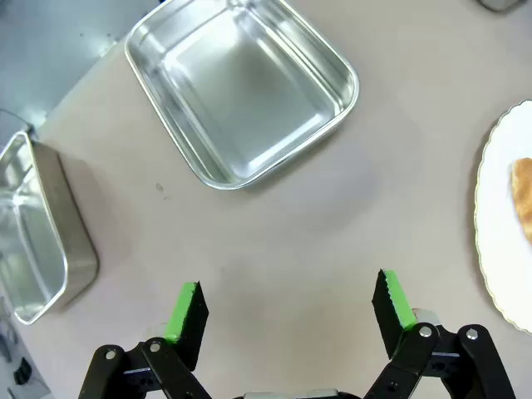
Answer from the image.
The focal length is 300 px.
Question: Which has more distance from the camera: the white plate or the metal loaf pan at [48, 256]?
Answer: The metal loaf pan

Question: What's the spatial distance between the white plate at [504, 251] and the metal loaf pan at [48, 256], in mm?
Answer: 457mm

